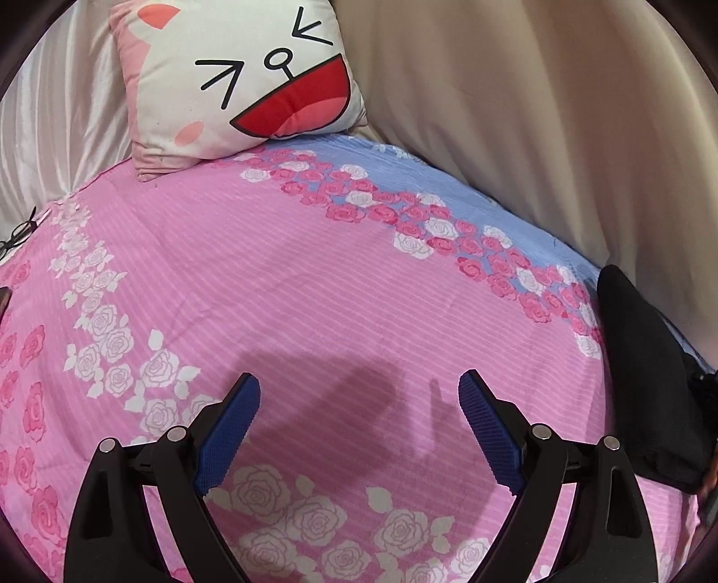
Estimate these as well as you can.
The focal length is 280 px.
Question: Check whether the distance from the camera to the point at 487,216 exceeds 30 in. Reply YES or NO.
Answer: NO.

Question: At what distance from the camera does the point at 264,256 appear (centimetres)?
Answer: 19.2 cm.

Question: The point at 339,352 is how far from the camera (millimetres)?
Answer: 151 mm.

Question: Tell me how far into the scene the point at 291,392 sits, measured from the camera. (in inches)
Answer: 5.1 in.

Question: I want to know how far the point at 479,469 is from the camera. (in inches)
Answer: 4.5 in.

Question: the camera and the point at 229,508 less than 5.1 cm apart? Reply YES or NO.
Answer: NO.

